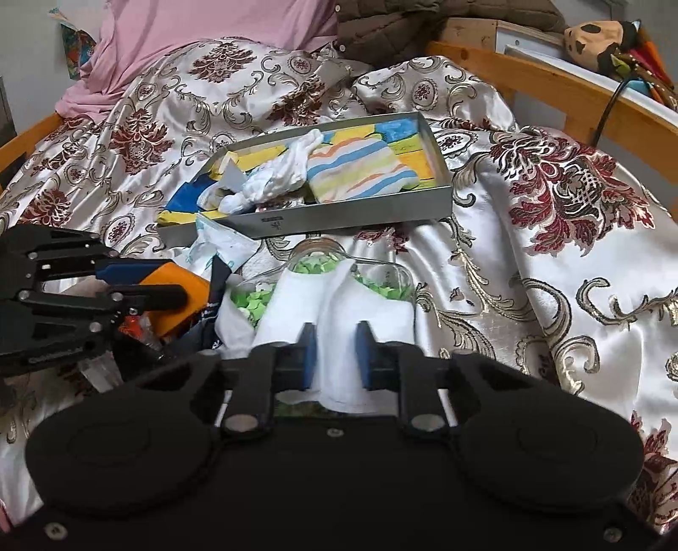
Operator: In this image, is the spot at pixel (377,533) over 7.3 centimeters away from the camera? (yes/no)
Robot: no
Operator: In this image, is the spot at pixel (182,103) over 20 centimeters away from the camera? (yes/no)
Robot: yes
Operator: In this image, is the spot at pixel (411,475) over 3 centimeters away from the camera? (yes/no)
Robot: yes
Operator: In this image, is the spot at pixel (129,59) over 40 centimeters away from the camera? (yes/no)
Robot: yes
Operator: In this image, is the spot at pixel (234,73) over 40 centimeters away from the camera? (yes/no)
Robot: yes
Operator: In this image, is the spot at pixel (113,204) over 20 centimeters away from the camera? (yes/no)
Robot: yes
